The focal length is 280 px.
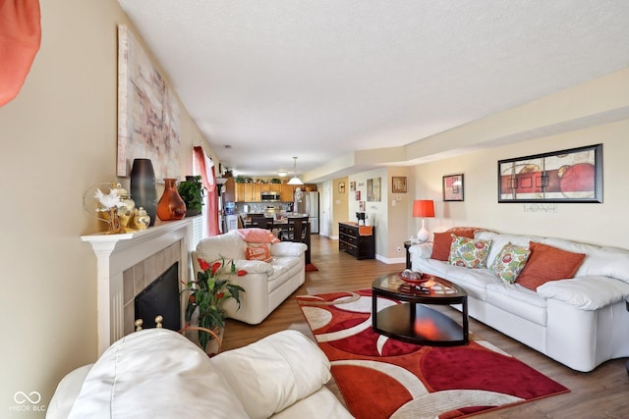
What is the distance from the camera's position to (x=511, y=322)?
2.67 metres

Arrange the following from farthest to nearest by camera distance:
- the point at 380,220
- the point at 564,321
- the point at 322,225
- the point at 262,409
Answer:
the point at 322,225 → the point at 380,220 → the point at 564,321 → the point at 262,409

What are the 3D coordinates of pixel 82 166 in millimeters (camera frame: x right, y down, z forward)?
(-942, -175, 1116)

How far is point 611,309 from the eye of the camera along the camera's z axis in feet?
7.32

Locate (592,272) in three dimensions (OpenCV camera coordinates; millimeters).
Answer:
(2571, 582, 2551)

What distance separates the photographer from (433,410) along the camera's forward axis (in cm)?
181

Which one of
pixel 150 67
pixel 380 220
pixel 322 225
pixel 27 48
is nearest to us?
pixel 27 48

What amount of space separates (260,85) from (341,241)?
5.41m

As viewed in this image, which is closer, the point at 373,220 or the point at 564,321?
the point at 564,321

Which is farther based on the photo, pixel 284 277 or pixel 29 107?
pixel 284 277

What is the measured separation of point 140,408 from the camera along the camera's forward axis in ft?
1.99

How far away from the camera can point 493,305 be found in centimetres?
284

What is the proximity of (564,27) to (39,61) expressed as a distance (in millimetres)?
2615

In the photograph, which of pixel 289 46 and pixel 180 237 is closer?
pixel 289 46

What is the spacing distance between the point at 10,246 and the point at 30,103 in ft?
1.43

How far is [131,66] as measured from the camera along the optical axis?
1.47m

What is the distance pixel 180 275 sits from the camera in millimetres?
2574

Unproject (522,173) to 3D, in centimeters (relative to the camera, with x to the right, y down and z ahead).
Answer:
(269, -47, 357)

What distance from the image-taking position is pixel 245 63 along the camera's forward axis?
6.79ft

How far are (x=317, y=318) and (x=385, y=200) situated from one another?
135 inches

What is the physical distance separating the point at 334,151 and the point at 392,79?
3.27 meters

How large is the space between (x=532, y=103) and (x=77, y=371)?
159 inches

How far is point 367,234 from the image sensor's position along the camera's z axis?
6.28m
